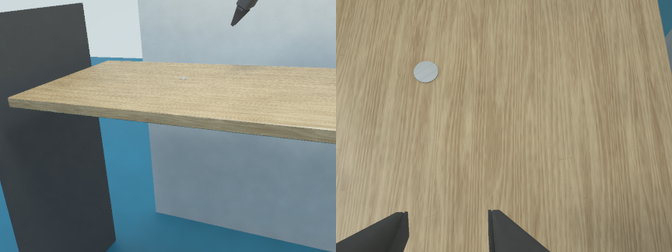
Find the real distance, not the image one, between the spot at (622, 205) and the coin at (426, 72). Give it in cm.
around 18.7 cm
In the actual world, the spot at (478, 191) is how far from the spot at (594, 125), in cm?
around 10.7 cm
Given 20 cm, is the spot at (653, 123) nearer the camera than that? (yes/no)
no
